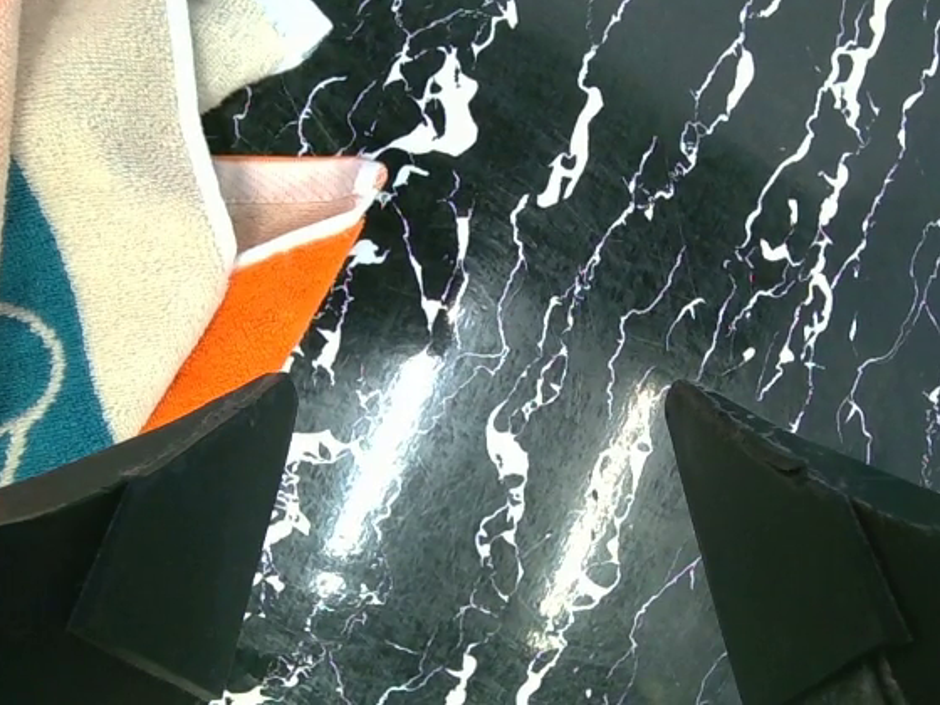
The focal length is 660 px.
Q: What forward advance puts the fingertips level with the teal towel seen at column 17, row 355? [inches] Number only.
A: 1.4
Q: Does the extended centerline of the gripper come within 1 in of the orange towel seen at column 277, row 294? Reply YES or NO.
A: NO
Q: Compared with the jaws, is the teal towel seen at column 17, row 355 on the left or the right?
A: left
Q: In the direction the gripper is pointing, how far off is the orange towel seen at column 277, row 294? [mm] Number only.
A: 66
